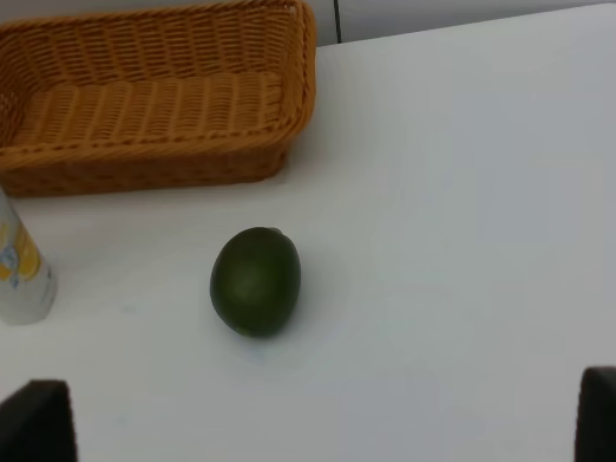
<question>How far back from the surface at [133, 459] is the table @ [491, 177] along the optical axis?
a. 11.4 cm
b. 17.7 cm</question>
<answer>a. 11.4 cm</answer>
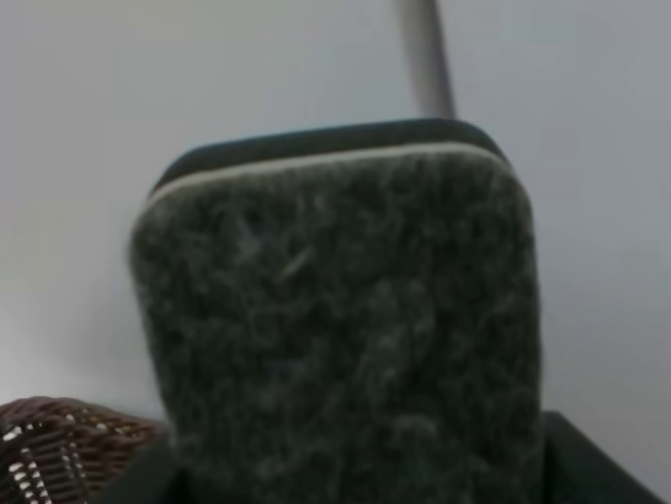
<question>How far back from the surface at [381, 1] is the surface at [51, 47] along the optical axis?
a. 11.3 cm
b. 6.4 cm</question>
<answer>b. 6.4 cm</answer>
